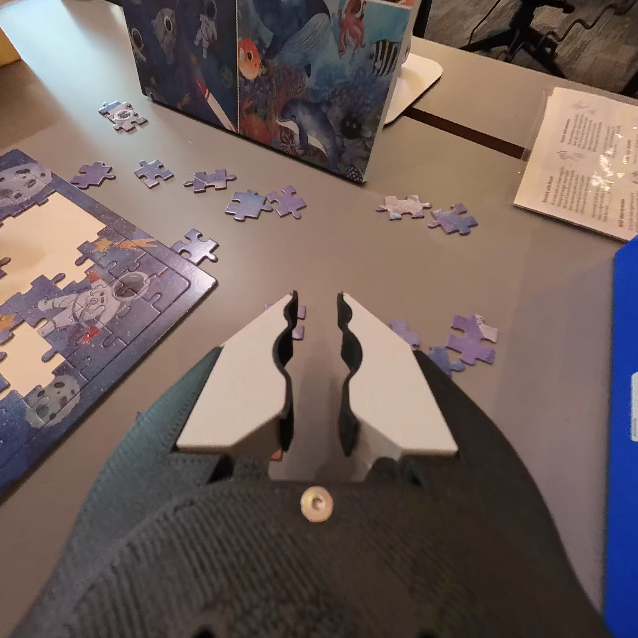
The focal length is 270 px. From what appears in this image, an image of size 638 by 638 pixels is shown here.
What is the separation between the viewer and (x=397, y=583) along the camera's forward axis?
41mm

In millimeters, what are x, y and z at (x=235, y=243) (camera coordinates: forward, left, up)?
(229, 71, 65)

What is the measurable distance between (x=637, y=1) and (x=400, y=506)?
398.6cm

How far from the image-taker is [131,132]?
0.983ft

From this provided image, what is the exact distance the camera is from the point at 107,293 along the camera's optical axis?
209mm

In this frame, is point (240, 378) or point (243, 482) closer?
point (243, 482)

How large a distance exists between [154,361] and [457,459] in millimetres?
191

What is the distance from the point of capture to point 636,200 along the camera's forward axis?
0.777ft

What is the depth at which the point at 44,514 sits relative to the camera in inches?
5.83

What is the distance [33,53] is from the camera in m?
0.385

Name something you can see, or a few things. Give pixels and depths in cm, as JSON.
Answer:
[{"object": "grey desk", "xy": [345, 249], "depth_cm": 22.4}, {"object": "printed sheet", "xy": [580, 162], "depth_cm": 26.0}]

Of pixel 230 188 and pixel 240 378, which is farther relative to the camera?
pixel 230 188

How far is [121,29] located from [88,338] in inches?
20.78

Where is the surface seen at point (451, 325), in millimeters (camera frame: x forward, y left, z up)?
(192, -95, -4)

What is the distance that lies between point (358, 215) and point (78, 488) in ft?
0.891

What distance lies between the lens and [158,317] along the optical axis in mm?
199

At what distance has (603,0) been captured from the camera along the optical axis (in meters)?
2.051

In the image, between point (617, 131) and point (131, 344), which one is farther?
point (617, 131)
